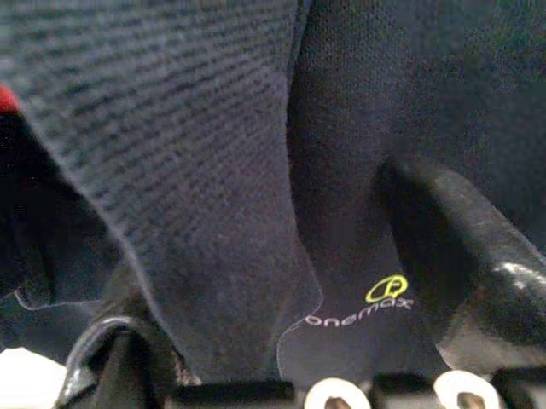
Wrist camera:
Give the range difference of the spot at <361, 237> relative to the spot at <514, 15>. Report lengths in cm.
Answer:
3.2
If I'm looking through this camera, how far away is the spot at <304, 25>? Report lengths in cm.
Answer:
7.3
How much farther from the viewer is the spot at <426, 143> than the spot at <443, 229>? Report lengths in cm.
Answer:
2.8
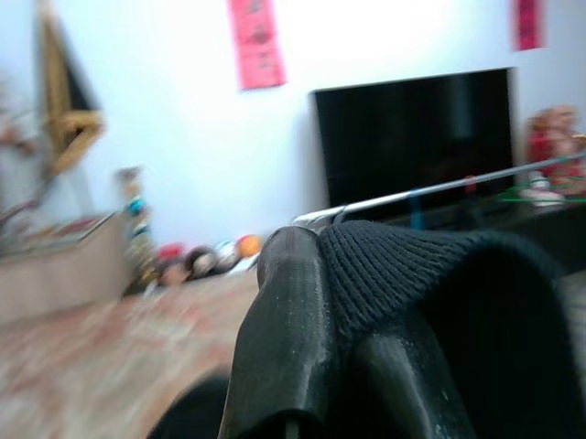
If I'm looking through this camera, how far away is the spot at <212, 351>? Report lengths in cm.
Answer:
61.5
How much farther from the viewer is the spot at <41, 374> than the spot at <371, 251>? Report lengths in cm.
Answer:
52.8
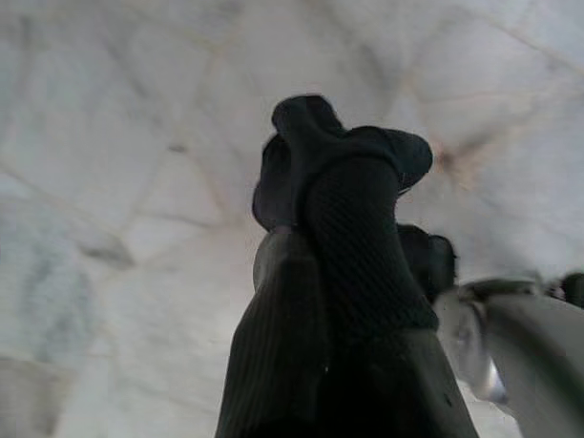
If I'm looking through this camera, how far away is the spot at <500, 114>? Report lengths in cm.
Answer:
60.3
How much farther from the viewer is the spot at <24, 113> than the spot at <353, 186>? Report lengths in cm.
Answer:
78.1
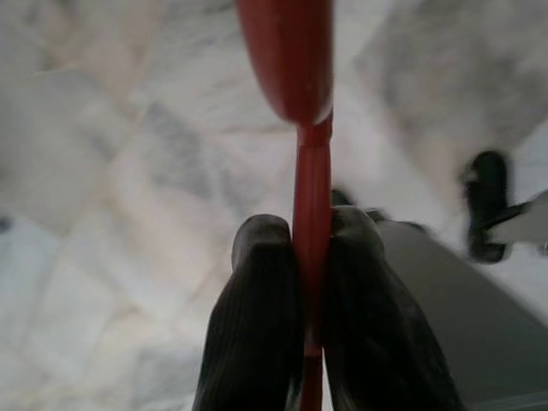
If I'm looking through this camera, how far away is the spot at <12, 185>? Report lengths in cm.
Answer:
79.4
